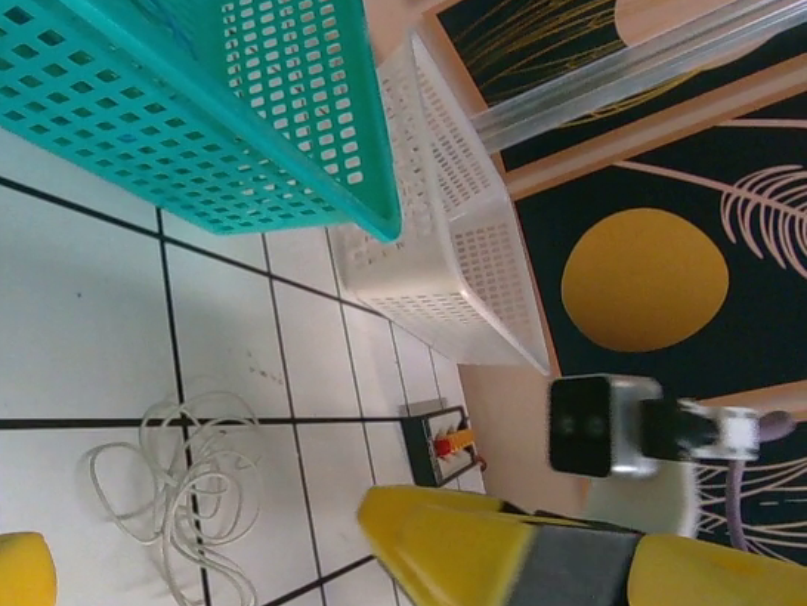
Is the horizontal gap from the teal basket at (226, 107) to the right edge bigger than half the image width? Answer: yes
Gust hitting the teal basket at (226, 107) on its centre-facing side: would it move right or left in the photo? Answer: left
